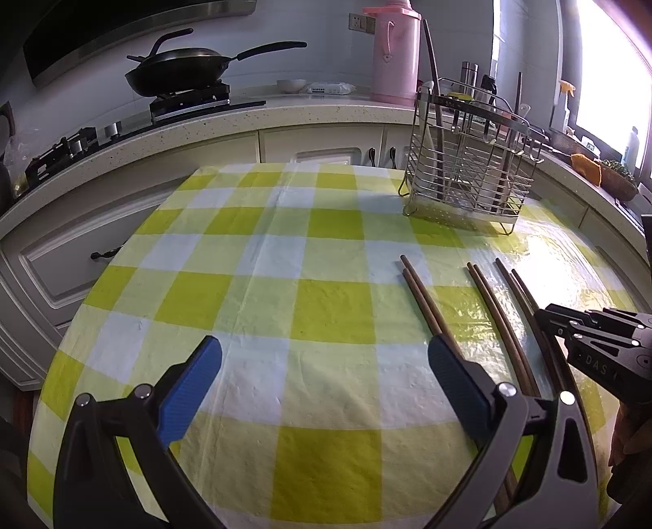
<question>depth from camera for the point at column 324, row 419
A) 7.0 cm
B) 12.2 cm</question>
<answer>B</answer>
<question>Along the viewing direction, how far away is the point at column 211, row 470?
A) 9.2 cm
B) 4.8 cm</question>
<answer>A</answer>
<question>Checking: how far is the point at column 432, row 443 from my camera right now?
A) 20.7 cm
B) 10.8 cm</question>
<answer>B</answer>
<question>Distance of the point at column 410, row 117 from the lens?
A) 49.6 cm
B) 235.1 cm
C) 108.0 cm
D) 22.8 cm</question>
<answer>A</answer>
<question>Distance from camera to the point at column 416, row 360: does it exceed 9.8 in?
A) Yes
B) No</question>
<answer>B</answer>
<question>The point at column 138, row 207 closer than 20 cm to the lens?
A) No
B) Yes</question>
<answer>A</answer>
